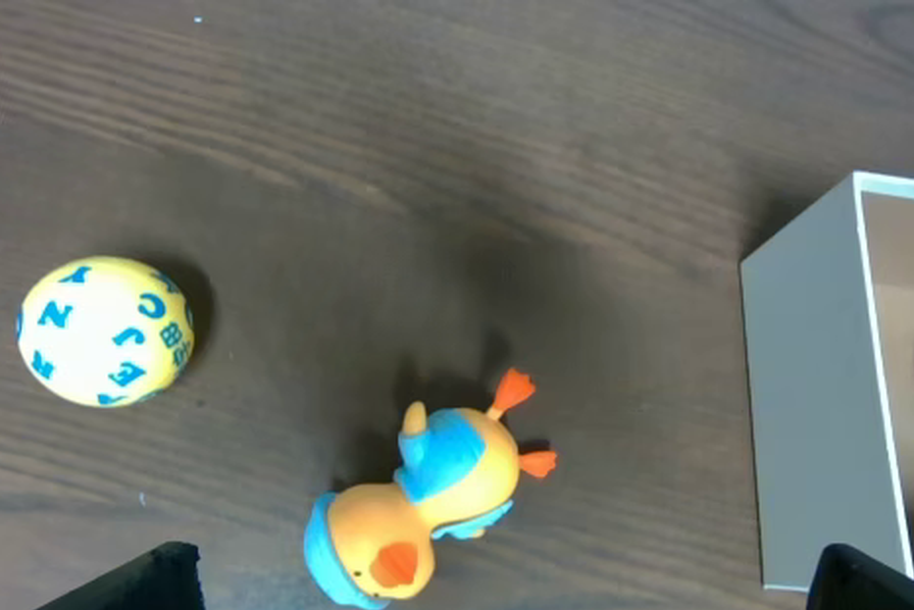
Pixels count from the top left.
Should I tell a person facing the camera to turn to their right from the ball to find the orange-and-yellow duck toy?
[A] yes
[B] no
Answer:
B
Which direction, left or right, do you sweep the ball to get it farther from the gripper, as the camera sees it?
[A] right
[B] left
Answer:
B
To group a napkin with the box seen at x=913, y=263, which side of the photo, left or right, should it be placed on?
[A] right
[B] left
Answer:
A
